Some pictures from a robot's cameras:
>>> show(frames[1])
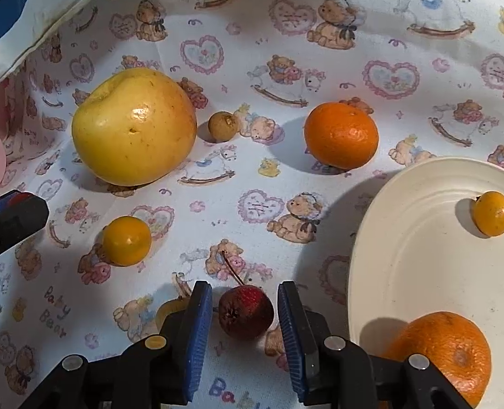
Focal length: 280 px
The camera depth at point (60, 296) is 148 mm.
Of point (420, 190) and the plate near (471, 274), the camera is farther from point (420, 190).
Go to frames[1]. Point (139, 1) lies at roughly 153 mm from the camera.
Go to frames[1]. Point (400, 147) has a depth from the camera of 187 mm.
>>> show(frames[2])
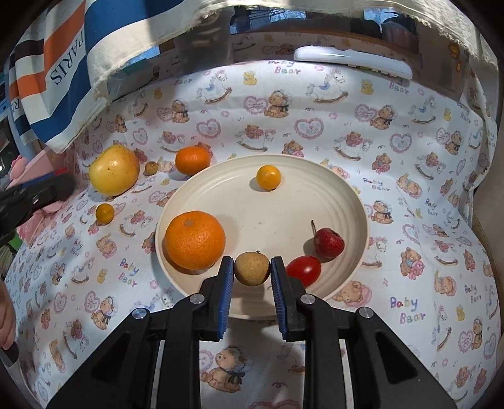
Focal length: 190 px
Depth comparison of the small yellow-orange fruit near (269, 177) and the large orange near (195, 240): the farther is the small yellow-orange fruit.
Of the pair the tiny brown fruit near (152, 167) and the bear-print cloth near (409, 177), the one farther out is the tiny brown fruit.
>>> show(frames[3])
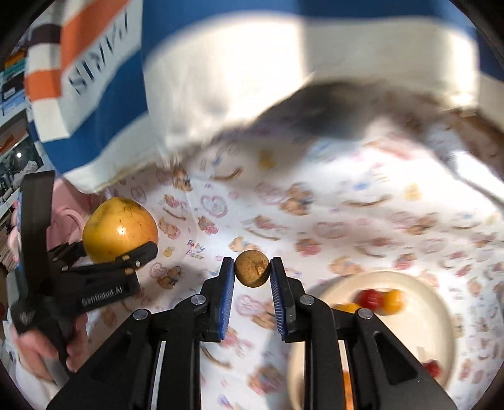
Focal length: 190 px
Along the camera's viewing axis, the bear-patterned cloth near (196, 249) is 259 mm out.
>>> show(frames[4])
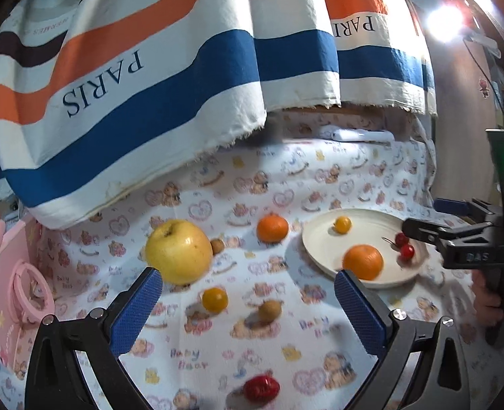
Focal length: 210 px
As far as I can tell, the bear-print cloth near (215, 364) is 140 mm from the camera.
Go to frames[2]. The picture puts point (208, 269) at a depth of 155 mm.
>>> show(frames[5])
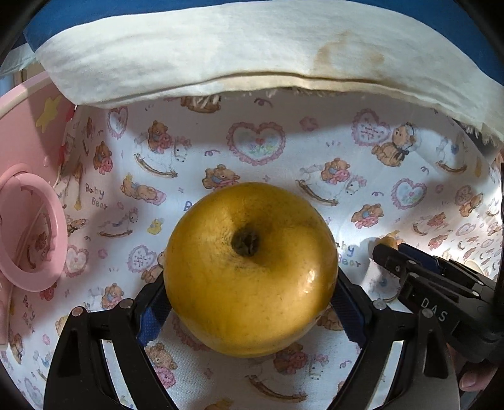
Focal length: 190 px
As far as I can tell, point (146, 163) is 137 mm from the camera.
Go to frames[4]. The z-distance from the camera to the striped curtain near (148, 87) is 192 mm.
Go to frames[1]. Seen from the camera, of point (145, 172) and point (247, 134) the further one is point (247, 134).
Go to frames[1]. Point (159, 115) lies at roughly 159 mm from the camera.
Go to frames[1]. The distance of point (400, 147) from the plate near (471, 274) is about 105 mm.
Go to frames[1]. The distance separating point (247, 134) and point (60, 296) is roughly 184 mm.
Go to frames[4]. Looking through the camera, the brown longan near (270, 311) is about 178 mm away.
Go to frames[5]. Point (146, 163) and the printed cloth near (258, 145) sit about 91 mm from each other.
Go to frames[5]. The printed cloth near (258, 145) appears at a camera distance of 119 mm.
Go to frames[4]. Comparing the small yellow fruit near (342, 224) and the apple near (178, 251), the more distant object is the small yellow fruit.
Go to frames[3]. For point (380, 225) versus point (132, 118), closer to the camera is point (132, 118).
